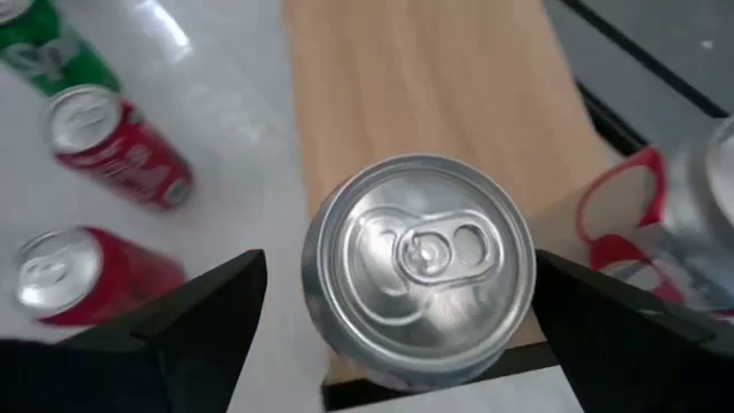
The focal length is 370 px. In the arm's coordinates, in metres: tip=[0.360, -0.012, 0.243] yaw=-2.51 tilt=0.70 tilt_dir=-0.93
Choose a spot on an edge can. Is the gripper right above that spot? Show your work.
Edge can: at (418, 270)
Going straight down, the gripper lands at: (402, 269)
Offset right in the picture ≈ 0.003 m
Offset up in the picture ≈ -0.003 m
Picture right, in the arm's axes = (cos(yaw), sin(yaw)) = (cos(-2.51), sin(-2.51)) = (-0.807, -0.590)
Picture up, in the arm's axes = (-sin(yaw), cos(yaw)) = (0.590, -0.807)
Move = offset right × picture right + offset up × picture up = 0.003 × (-0.807, -0.590) + (-0.003) × (0.590, -0.807) = (-0.004, 0.001) m
Target = tip + move = (0.360, -0.012) + (-0.004, 0.001) = (0.356, -0.011) m
Distance to move = √((-0.004)² + 0.001²) = 0.004 m
Lined up (within 0.02 m)? 0.004 < 0.02, so yes
